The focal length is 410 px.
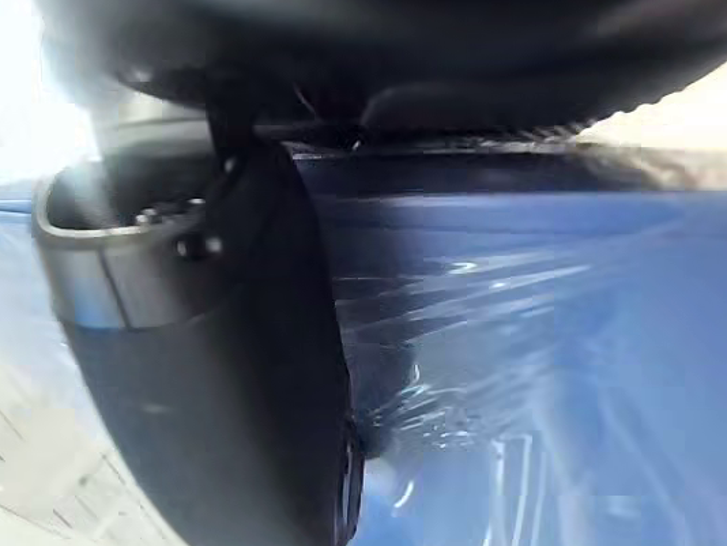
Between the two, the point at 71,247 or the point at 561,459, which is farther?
the point at 561,459

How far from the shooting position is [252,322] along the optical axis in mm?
49

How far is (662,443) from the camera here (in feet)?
0.279

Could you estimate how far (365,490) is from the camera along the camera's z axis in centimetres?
11.9

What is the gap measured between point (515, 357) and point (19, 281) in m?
0.157

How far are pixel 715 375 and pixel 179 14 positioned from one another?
97mm

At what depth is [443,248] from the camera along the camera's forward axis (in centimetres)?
6.2

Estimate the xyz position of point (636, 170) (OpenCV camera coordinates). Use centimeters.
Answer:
(3.9, -1.5, 5.6)

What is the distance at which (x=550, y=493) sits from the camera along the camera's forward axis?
9.6cm

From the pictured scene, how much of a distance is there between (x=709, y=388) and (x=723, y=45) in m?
0.058

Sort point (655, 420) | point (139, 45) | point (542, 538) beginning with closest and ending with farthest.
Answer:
point (139, 45)
point (655, 420)
point (542, 538)

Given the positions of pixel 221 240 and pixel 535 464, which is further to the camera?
pixel 535 464

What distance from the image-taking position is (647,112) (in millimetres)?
60

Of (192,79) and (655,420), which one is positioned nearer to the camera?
(192,79)

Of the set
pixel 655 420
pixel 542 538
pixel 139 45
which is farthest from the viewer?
pixel 542 538

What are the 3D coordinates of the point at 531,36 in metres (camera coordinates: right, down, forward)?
(0.020, -0.028, 0.046)

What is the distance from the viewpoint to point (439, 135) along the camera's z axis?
0.203 feet

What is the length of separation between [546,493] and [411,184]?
0.082 metres

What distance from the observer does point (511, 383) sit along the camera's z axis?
0.074m

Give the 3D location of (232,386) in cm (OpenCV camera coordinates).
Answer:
(-1.5, 1.3, 4.8)

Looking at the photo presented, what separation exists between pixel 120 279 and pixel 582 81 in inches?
2.47

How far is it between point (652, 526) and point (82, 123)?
0.446 feet

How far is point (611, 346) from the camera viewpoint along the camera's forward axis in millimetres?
63
